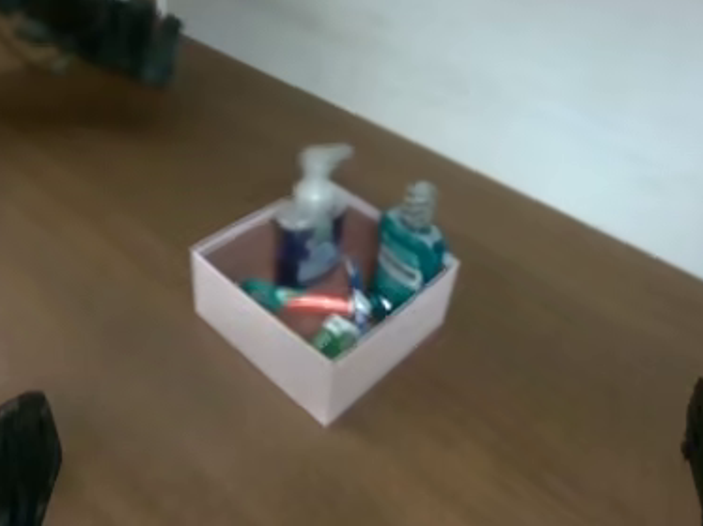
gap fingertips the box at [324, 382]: 44.7 centimetres
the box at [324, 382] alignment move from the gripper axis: 2.4 centimetres to the left, 28.8 centimetres down
